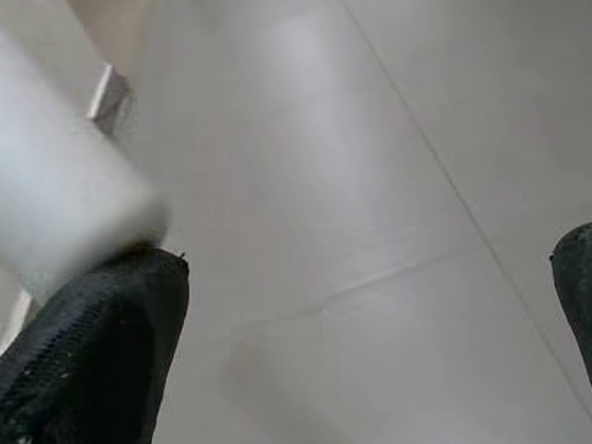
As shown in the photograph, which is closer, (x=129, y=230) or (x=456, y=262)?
(x=129, y=230)

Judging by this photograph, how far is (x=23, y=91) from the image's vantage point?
0.323 ft

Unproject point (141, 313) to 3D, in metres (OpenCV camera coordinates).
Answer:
(-0.020, 0.012, 0.078)

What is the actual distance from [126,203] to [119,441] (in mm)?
34

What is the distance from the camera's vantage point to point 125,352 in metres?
0.074

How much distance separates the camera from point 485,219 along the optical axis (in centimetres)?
83.3

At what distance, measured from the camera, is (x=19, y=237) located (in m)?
0.089

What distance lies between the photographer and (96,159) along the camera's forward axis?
0.307 feet

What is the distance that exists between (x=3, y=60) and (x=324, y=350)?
2.452 feet

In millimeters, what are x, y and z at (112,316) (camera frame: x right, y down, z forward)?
(-22, 11, 72)

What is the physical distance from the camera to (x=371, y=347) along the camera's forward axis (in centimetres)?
80.4

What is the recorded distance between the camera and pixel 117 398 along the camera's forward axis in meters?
0.072

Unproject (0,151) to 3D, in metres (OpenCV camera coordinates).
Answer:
(-0.045, -0.011, 0.091)

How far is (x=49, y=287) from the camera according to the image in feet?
0.288

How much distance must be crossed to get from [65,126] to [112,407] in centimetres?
4.8

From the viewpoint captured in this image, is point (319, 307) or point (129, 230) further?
point (319, 307)

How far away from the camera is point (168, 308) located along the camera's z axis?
85 millimetres
